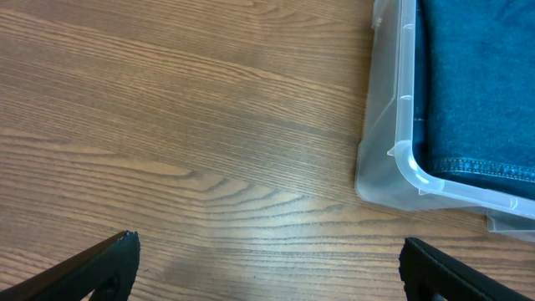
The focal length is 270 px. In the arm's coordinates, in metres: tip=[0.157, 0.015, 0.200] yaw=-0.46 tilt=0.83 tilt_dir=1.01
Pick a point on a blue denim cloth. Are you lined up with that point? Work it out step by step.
Blue denim cloth: pixel (480, 136)
Going straight down, the gripper lands at: (244, 252)
Error right in the image ≈ 0.198 m
Error up in the image ≈ 0.096 m
Image right, in the arm's axes = (cos(yaw), sin(yaw)) = (cos(-0.46), sin(-0.46)) = (0.896, -0.444)
Image up, in the arm's axes = (-sin(yaw), cos(yaw)) = (0.444, 0.896)
Move = error right × image right + error up × image up = 0.198 × (0.896, -0.444) + 0.096 × (0.444, 0.896) = (0.220, -0.002) m
New position = tip + move = (0.157, 0.015) + (0.220, -0.002) = (0.377, 0.013) m
Length of the move = √(0.220² + (-0.002)²) = 0.220 m
Lined up (within 0.02 m)? 0.220 ≥ 0.02, so no
